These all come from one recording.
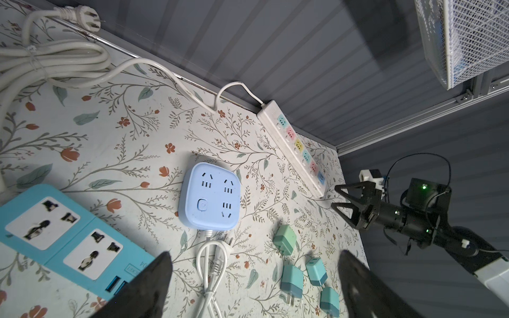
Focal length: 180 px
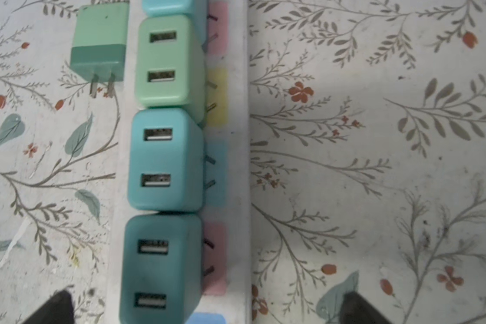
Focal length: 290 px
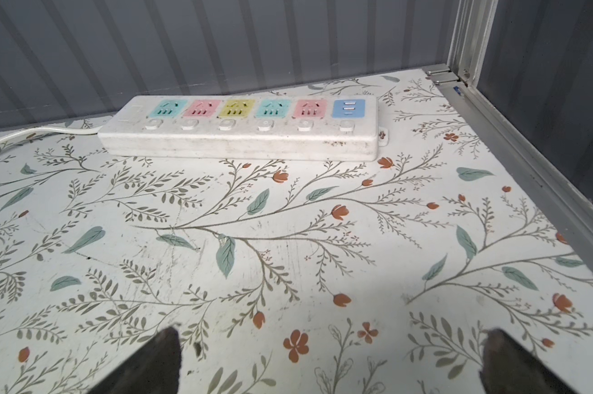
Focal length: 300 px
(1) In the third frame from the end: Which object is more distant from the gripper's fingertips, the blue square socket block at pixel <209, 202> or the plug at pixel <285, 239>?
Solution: the plug
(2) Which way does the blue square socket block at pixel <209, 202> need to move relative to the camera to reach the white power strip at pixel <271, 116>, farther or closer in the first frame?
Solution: farther
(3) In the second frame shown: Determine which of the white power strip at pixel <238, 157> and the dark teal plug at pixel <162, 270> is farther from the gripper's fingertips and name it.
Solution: the white power strip
